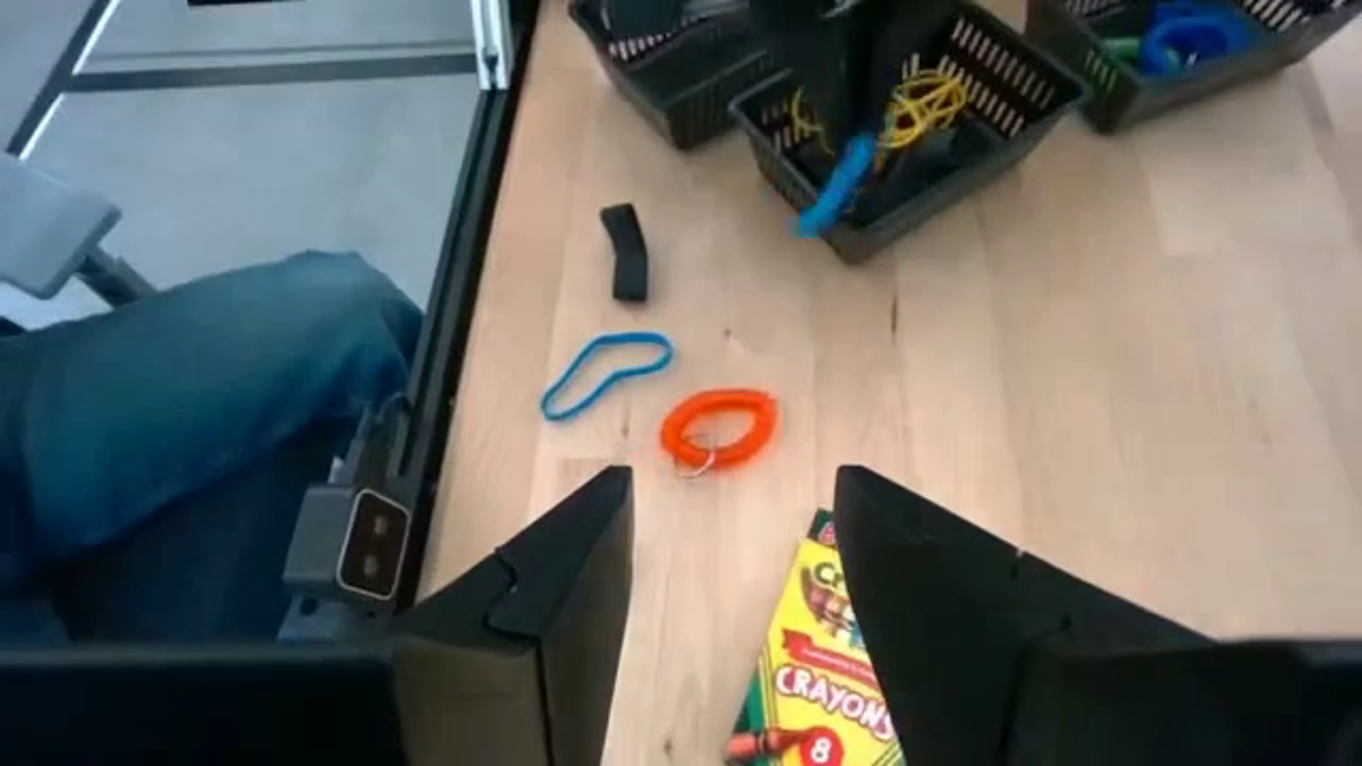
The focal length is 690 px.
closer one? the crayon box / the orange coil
crayon box
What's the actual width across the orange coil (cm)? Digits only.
5.5
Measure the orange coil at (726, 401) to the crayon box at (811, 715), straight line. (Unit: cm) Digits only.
14.8
